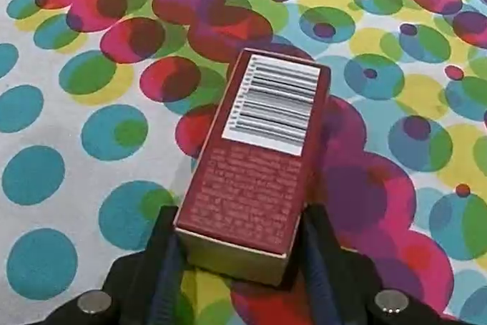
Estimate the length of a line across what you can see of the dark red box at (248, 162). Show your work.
True size ≈ 3.0 cm
Opposite edges: (200, 149), (314, 180)
Apparent size = √((314 - 200)² + (180 - 149)²) = 118 px
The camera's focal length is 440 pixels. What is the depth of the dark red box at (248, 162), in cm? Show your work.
Distance = focal length × true size / apparent size = 440 × 3.0 / 118 = 11.2 cm
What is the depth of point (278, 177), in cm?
10.8
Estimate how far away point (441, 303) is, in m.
0.111
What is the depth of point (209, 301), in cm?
11.5
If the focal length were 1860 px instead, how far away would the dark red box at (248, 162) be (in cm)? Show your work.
Distance = focal length × true size / apparent size = 1860 × 3.0 / 118 = 47.3 cm
